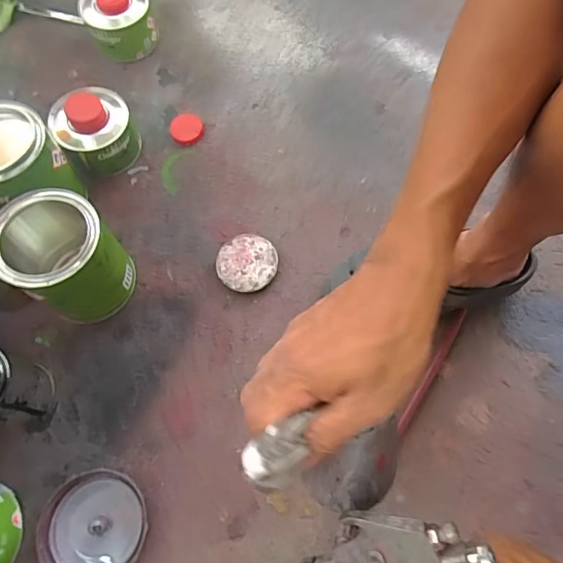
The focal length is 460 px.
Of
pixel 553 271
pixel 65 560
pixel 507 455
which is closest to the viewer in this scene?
pixel 65 560

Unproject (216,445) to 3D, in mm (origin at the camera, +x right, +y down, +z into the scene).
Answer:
(-73, 185, 530)

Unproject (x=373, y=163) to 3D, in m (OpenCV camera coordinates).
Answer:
(0.133, -0.169, 0.647)

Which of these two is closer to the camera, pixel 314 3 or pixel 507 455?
pixel 507 455

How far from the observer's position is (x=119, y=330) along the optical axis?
0.580m

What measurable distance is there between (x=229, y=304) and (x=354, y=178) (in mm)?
249

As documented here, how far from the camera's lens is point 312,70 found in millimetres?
710

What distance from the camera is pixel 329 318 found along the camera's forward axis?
282mm

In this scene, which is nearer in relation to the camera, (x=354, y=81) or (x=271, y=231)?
(x=271, y=231)

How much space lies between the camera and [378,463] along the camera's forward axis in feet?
1.006

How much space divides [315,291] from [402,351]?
335mm

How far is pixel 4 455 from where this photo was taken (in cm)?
52.9

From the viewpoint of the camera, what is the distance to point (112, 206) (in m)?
0.638

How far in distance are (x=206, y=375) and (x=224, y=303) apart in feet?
0.298

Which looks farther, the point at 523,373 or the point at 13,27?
the point at 13,27

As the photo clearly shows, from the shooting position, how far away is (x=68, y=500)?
1.606ft

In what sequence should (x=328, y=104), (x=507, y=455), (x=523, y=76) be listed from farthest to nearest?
(x=328, y=104) > (x=507, y=455) > (x=523, y=76)

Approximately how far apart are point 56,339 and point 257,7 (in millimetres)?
609

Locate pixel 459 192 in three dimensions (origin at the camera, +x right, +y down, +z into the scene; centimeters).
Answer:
(10.7, -5.4, 27.0)

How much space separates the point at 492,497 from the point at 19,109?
697 millimetres

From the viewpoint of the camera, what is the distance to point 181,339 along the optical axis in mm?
574

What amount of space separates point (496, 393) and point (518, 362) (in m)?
0.051

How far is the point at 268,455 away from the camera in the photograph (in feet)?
0.883
